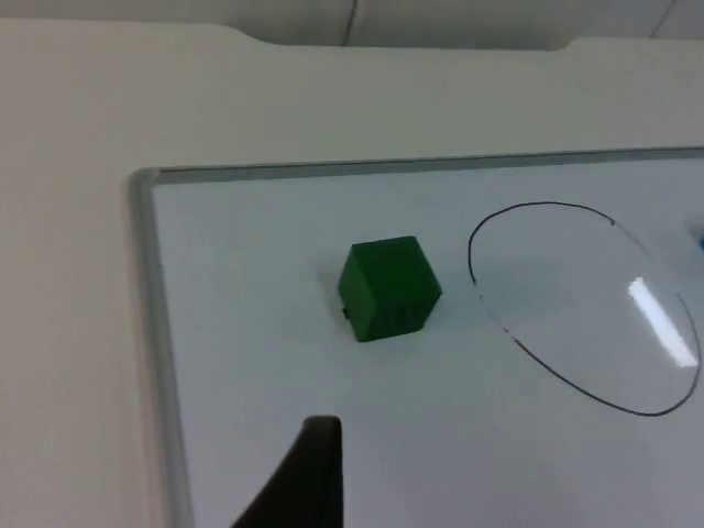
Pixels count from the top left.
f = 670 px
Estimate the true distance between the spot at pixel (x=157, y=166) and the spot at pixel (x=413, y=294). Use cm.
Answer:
23 centimeters
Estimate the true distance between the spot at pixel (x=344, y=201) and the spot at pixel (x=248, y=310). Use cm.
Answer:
14 centimeters
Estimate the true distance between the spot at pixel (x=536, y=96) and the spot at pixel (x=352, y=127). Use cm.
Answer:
22 centimeters
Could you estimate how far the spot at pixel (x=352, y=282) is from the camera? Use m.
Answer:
0.45 meters
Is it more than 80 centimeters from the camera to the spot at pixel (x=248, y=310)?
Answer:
no
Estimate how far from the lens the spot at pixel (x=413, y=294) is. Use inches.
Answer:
17 inches
